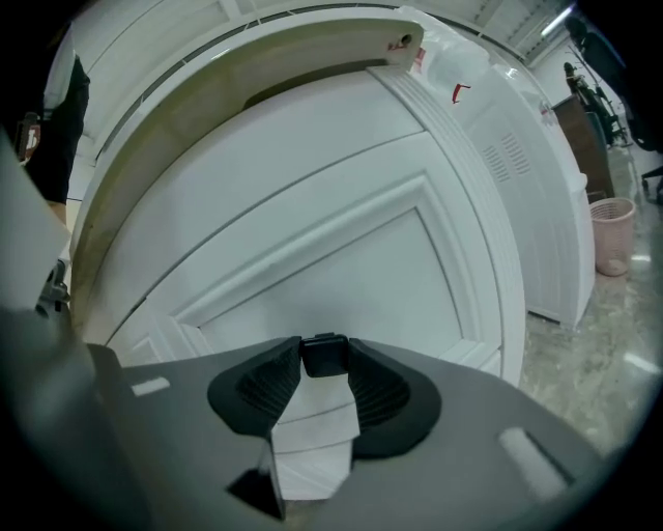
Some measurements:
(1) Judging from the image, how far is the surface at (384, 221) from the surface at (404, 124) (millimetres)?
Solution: 92
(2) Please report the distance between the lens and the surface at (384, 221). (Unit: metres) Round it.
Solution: 0.14
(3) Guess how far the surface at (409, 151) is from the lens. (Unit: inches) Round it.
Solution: 4
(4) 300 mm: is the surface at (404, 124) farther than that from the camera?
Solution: no
